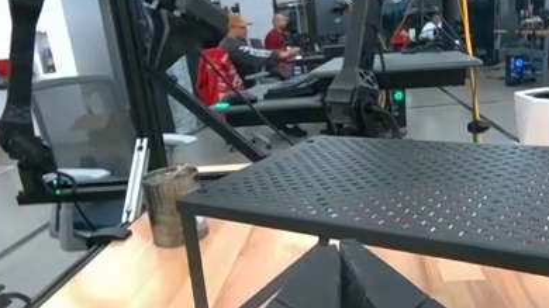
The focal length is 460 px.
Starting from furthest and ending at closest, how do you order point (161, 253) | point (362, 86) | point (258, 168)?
point (362, 86) → point (161, 253) → point (258, 168)

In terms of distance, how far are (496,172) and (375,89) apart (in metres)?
0.403

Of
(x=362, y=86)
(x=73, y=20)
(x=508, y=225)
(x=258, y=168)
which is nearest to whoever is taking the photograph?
(x=508, y=225)

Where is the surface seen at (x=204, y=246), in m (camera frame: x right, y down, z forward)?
(-0.091, 0.123, 0.601)

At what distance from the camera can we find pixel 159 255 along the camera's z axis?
588 millimetres

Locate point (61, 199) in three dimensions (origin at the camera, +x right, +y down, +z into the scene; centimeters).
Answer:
(-39.6, 8.5, 86.7)

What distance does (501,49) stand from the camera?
14.333 ft

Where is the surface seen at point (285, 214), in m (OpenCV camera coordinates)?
(0.007, 0.041, 0.306)

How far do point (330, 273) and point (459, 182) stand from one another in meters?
0.277

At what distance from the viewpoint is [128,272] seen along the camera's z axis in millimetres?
555

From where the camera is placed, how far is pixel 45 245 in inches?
111.33

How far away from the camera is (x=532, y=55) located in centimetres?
422.9

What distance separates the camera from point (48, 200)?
0.868m

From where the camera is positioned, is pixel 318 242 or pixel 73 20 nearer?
pixel 318 242

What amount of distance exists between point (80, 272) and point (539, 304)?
512 mm

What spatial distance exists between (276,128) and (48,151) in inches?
22.62

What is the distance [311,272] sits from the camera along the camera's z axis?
0.274 ft

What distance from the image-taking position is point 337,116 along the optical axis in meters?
0.743

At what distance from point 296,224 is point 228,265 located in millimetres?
261

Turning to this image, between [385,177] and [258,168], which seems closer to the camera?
[385,177]

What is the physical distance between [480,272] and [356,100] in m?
0.342

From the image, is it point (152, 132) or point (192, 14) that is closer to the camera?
point (192, 14)

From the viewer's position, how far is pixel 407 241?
255mm
